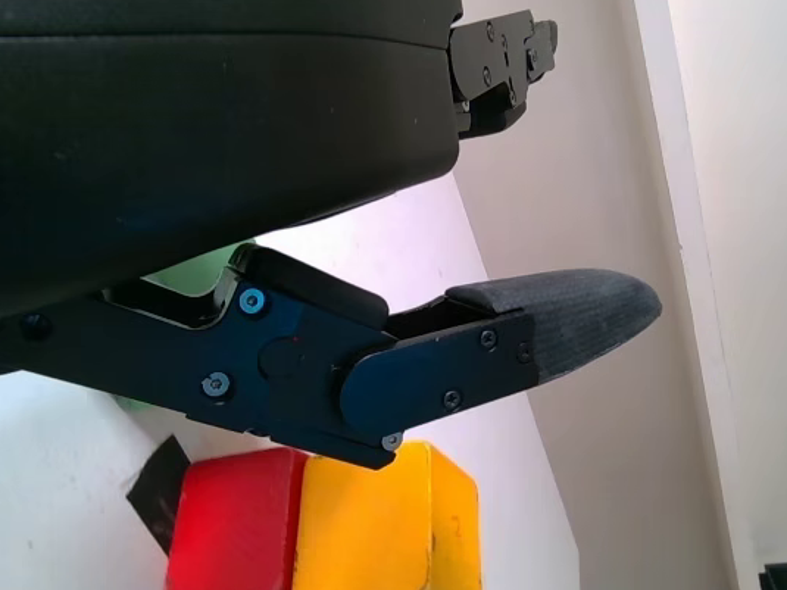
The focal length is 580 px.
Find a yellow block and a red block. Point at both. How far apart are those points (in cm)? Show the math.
Yellow block: at (389, 536), depth ~ 17.6 cm
Red block: at (231, 555), depth ~ 18.2 cm
Difference across the image ~ 5.1 cm
Depth difference = 18.2 - 17.6 = 0.6 cm
Total distance = sqrt(difference across the image**2 + depth difference**2) = sqrt(5.1**2 + 0.6**2) = 5.1 cm
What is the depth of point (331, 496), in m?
0.187
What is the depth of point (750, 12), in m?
0.615
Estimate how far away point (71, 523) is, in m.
0.162
